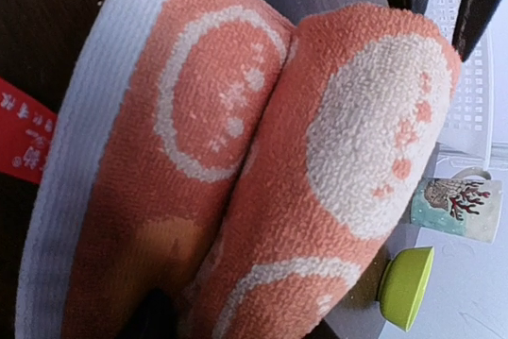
the white perforated plastic basket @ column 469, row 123 left/right from fingers: right 287 mm
the white perforated plastic basket distance along gripper axis: 210 mm
